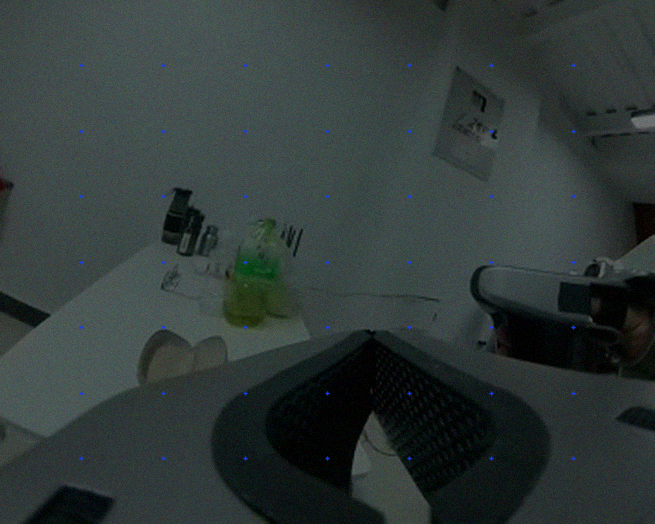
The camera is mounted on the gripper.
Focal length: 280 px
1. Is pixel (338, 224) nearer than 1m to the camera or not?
No.
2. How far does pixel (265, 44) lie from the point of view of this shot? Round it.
1.2m.
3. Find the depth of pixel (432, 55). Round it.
1.4m.
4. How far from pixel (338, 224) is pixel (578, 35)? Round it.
2.3m.
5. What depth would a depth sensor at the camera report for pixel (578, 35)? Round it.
1.1m.
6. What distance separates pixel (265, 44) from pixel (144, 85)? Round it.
0.7m.
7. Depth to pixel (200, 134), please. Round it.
1.2m.
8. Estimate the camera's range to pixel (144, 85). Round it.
1.1m.
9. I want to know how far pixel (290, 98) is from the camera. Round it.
1.3m.
